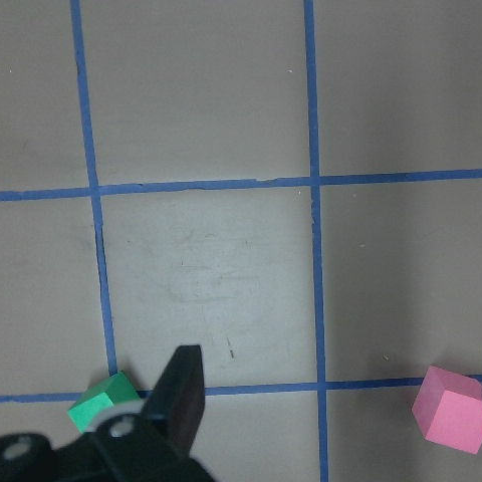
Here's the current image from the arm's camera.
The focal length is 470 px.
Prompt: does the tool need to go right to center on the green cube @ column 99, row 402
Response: No

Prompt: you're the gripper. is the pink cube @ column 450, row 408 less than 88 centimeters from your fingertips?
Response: Yes

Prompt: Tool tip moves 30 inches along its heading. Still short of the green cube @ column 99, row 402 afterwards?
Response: No

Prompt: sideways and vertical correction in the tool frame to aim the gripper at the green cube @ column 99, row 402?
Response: Left: 23.7 centimeters; down: 19.7 centimeters

